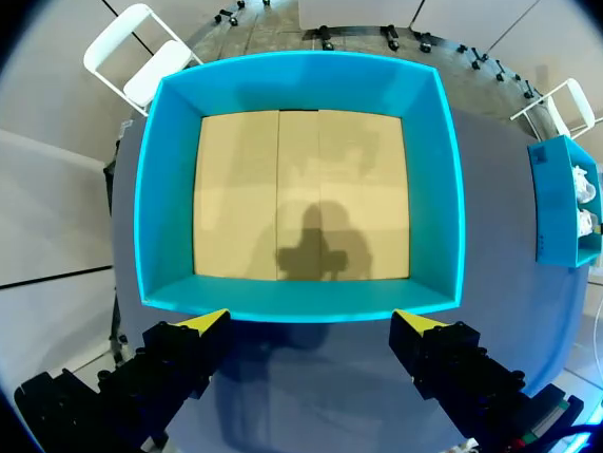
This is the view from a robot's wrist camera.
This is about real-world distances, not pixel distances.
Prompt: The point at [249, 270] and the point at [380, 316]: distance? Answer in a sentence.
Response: That's roughly 21.4 centimeters.

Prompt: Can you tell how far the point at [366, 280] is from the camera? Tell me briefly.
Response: Estimated at 33.0 centimeters.

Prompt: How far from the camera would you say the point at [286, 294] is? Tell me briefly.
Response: 27.3 centimeters or so.

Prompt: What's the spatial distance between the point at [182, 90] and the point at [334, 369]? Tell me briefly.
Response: About 51.8 centimeters apart.

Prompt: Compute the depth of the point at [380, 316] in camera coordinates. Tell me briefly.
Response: Maybe 19.7 centimeters.

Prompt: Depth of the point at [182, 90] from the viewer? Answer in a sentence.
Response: Its depth is about 25.1 centimeters.

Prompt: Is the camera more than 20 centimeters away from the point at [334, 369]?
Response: Yes

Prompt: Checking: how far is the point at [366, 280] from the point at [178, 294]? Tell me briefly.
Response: roughly 26.9 centimeters

